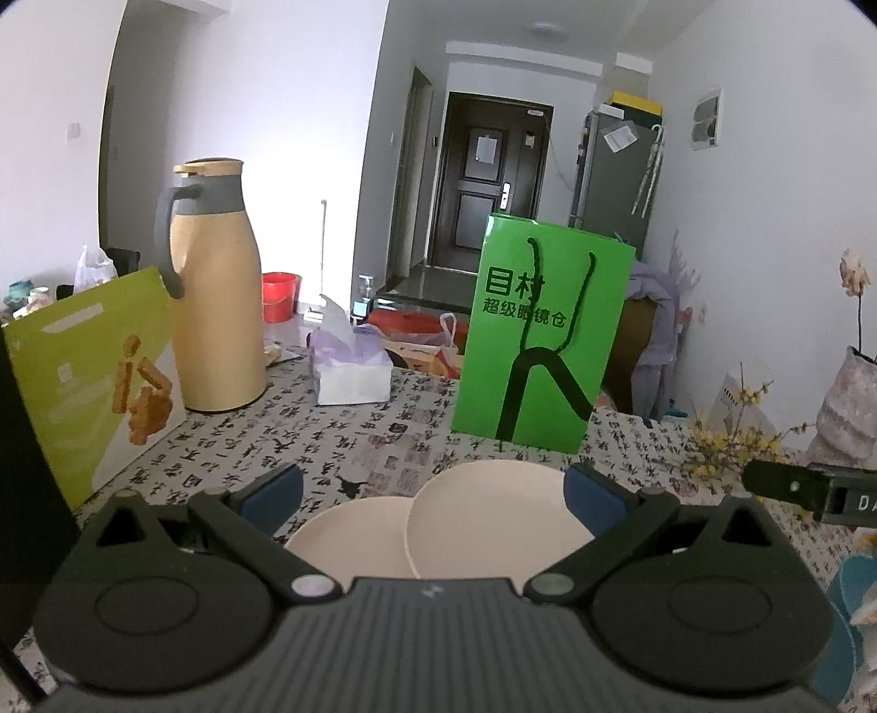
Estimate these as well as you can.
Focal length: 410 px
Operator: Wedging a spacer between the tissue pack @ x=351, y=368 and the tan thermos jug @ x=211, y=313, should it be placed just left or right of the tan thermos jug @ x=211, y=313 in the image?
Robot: right
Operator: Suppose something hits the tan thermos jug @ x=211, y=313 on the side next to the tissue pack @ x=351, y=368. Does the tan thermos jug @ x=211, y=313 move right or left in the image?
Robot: left
